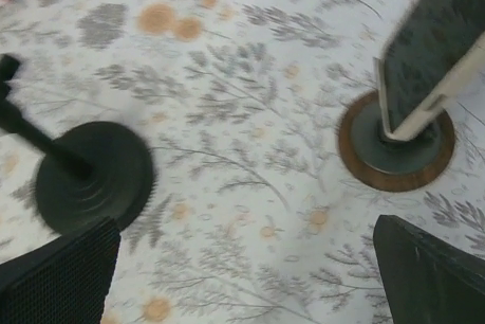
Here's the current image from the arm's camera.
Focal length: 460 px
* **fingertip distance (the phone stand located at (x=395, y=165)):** 241 millimeters.
